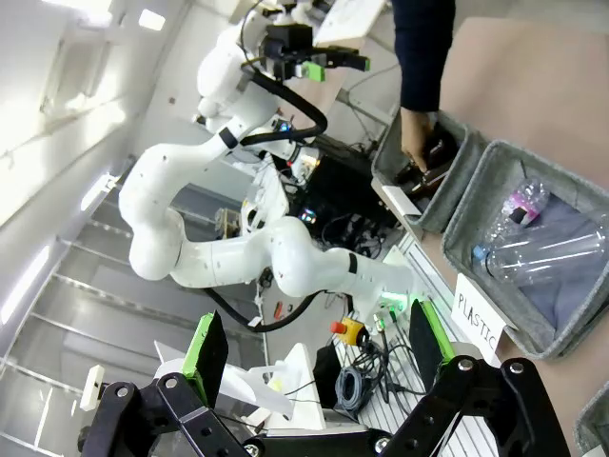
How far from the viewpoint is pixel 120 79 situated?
3100mm

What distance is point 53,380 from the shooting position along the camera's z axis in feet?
6.93

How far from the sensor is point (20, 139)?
1.68m

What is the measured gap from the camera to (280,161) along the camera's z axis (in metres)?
2.44

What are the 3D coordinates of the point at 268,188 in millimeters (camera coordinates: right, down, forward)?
(-238, -319, 2316)

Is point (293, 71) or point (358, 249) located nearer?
point (293, 71)

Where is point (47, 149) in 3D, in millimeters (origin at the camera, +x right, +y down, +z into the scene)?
(-2010, -677, 2135)

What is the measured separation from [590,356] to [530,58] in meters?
0.59

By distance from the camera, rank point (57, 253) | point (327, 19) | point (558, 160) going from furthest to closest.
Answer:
point (57, 253) → point (327, 19) → point (558, 160)

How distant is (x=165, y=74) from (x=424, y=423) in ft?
17.37

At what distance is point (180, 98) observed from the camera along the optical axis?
15.083 ft

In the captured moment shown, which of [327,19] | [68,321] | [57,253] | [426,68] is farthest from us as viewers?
[57,253]

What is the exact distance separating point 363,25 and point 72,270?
332.3cm

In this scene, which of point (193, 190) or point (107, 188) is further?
point (193, 190)

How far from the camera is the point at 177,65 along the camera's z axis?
14.192ft

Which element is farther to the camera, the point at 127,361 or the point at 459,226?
the point at 127,361

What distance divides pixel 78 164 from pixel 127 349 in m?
1.89

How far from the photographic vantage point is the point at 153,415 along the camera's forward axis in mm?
88

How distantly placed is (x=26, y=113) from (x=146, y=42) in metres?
2.16

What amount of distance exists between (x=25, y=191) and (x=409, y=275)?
8.677 ft

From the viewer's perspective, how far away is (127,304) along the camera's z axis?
3130mm

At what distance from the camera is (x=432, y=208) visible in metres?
0.61

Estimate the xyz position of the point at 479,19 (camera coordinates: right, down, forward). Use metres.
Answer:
(0.481, -0.595, 0.740)
